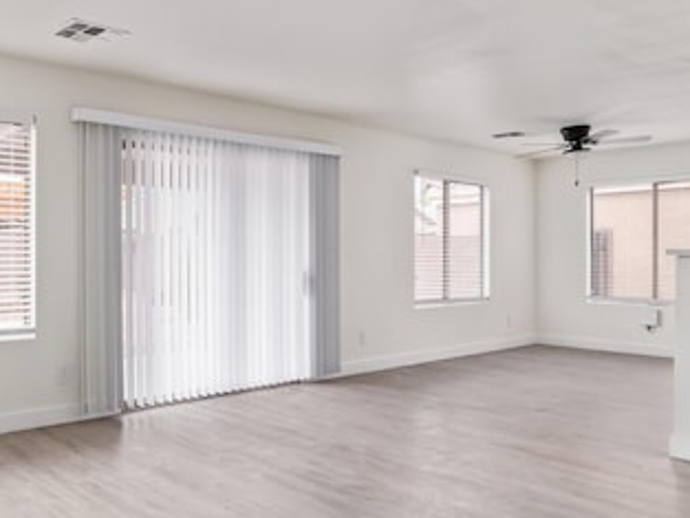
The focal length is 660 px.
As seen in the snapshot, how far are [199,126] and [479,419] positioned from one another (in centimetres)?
328

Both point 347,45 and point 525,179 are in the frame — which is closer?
point 347,45

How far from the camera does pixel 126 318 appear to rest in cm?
504

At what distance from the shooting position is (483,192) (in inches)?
361

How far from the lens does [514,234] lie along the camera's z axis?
9.65m

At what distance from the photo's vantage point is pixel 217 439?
4420mm

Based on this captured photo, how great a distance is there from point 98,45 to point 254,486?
3.01 m

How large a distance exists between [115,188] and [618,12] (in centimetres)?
355

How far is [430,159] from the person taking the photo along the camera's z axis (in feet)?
26.9

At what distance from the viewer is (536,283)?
10.1 m

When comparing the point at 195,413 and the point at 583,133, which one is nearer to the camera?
the point at 195,413

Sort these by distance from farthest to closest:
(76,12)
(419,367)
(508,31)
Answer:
(419,367) → (508,31) → (76,12)

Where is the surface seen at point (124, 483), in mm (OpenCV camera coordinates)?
(-1222, 1237, 3489)

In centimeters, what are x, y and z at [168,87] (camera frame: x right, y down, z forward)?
(-149, -143, 536)

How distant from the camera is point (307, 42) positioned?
14.6 ft

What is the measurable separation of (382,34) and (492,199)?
17.3ft

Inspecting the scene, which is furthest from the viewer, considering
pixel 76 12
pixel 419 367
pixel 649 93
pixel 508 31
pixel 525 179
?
pixel 525 179

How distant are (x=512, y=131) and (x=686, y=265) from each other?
353 cm

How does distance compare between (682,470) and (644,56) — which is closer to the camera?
(682,470)

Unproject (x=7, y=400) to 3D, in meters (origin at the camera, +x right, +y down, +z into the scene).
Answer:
(-2.41, 1.01, 4.42)

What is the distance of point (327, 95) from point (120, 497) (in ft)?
12.8

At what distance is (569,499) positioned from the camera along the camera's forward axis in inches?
140

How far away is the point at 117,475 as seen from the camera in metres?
3.62
